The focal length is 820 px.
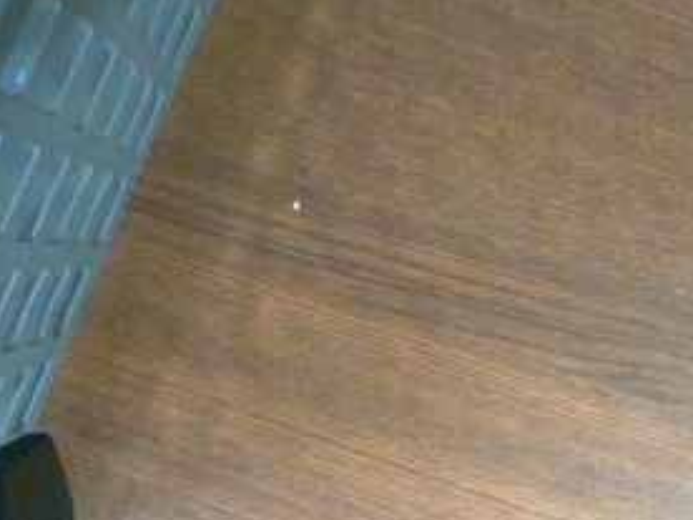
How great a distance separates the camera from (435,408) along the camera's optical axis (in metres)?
0.361

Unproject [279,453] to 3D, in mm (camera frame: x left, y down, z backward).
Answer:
(27, 82, -367)

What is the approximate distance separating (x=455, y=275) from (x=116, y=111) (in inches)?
6.08

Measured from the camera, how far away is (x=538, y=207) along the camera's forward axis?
14.19 inches

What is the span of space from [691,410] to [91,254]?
0.265m

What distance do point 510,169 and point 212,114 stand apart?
0.450ft

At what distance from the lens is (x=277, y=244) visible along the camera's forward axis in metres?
0.372

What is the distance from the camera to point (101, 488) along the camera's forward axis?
375 mm

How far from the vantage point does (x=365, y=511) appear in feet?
1.188

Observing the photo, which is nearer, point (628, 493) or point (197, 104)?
point (628, 493)

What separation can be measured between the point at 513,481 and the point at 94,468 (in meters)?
0.179

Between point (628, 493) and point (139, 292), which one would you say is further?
point (139, 292)

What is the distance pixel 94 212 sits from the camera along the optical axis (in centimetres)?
33.2

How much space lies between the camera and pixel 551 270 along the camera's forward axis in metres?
0.359

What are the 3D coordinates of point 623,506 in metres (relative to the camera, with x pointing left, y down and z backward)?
(-0.121, 0.107, -0.350)

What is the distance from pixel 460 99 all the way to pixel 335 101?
0.188ft

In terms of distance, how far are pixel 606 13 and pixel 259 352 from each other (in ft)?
0.725

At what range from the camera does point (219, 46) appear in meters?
0.379

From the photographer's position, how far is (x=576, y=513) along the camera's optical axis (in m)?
0.352

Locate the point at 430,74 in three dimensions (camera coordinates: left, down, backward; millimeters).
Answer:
(-39, -85, -369)
